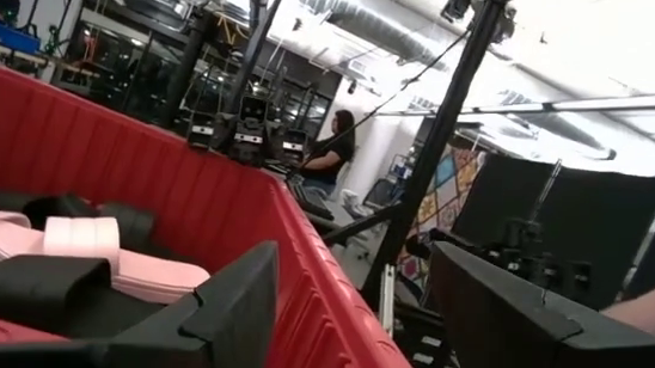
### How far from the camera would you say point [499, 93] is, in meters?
It's about 4.711 meters away.

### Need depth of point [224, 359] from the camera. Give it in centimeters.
It's about 6.4 centimeters away.

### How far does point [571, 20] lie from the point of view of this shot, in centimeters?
That's 350.6 centimeters.

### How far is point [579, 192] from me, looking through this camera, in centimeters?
Close to 278.2 centimeters.

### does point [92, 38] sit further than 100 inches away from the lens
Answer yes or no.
Yes

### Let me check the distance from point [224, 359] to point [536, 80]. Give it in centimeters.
Close to 534.9 centimeters.

